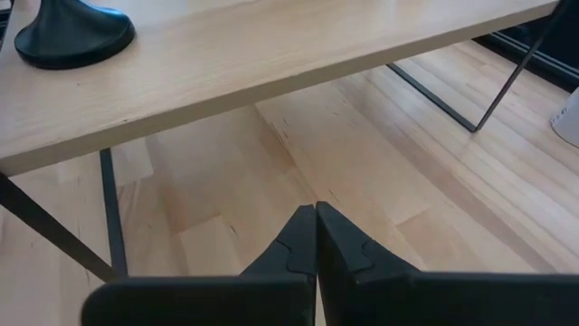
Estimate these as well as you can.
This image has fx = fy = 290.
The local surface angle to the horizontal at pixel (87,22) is 43°.
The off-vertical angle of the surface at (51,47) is 65°.
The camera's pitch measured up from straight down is 42°.
